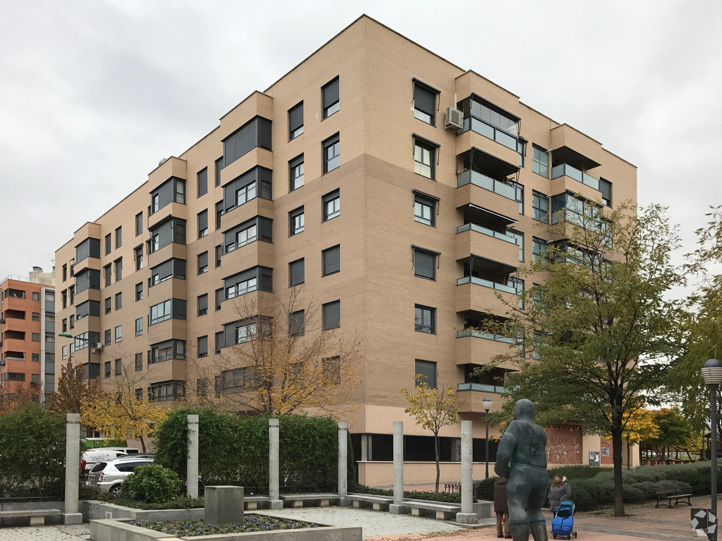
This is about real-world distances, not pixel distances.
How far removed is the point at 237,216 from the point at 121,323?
21714mm

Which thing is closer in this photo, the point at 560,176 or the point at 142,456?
the point at 142,456

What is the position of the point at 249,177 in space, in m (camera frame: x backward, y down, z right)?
(-42.59, -5.50, -6.58)

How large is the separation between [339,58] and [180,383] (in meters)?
24.8

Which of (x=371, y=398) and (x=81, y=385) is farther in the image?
(x=81, y=385)

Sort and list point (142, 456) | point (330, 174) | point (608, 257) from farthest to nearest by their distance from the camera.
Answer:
point (608, 257), point (330, 174), point (142, 456)

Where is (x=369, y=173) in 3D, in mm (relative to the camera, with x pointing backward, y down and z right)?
(-34969, -4704, 401)

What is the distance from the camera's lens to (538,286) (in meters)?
24.8

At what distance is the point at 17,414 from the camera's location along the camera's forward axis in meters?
20.1

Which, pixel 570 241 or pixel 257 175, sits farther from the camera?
pixel 257 175

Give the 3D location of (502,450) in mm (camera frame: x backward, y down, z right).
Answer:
(-10562, 2638, 2076)

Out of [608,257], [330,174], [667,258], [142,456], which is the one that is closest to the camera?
[667,258]

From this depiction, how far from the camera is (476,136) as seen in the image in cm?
3928

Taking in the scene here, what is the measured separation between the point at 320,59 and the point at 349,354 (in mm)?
16031

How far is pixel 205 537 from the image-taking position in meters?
13.1

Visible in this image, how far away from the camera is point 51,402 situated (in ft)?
174

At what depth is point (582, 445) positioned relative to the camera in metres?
45.8

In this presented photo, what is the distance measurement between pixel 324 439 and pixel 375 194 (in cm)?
1385

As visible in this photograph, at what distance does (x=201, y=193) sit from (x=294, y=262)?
13342 millimetres

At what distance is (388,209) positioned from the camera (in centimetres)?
3572

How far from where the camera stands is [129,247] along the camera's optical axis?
59469mm

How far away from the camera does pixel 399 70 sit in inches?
1462

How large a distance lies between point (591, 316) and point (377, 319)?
13.6 metres
